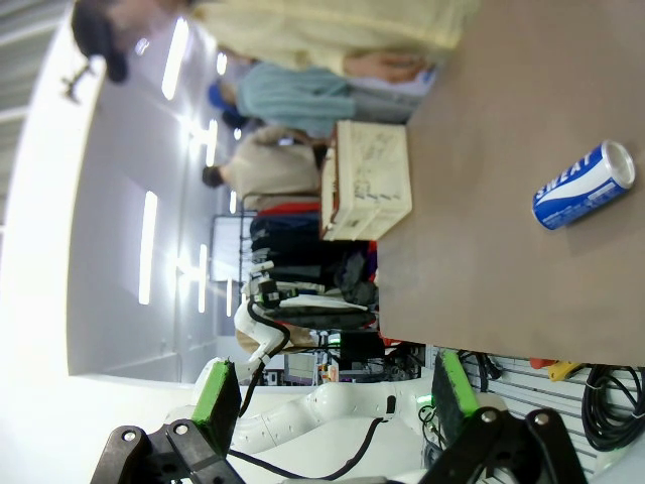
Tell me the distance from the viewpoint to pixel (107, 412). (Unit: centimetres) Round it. 114
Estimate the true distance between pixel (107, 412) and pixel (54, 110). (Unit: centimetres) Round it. 144
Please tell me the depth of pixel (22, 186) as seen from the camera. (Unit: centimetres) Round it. 129
